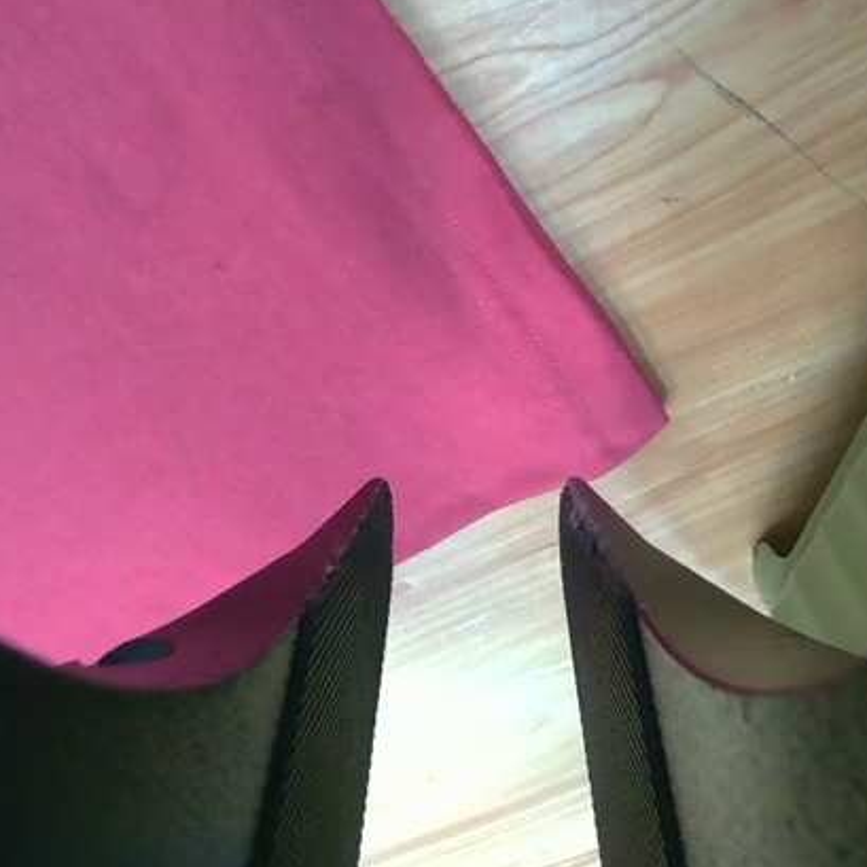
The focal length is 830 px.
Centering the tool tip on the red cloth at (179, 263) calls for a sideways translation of 0.063 m to the left.
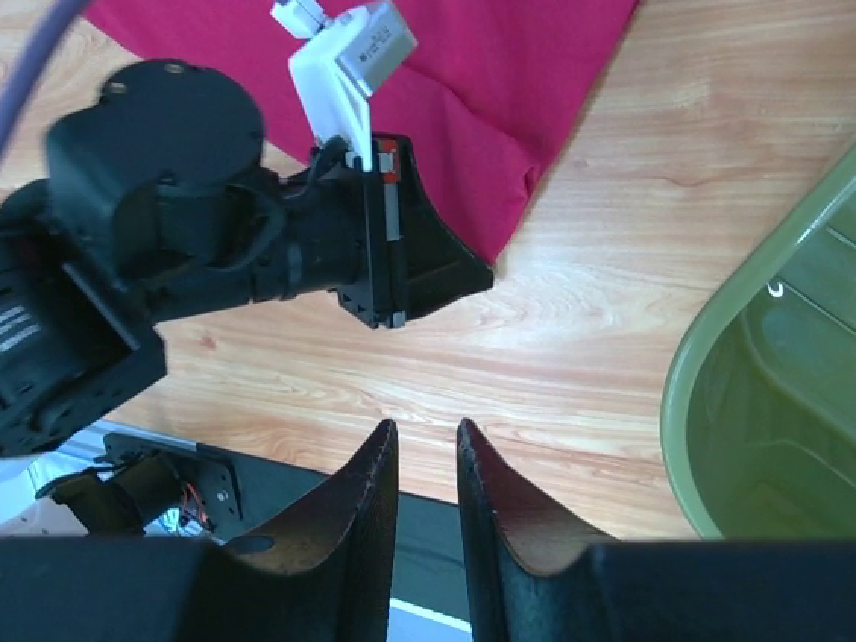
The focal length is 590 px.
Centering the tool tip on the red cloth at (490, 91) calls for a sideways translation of 0.036 m to the right.
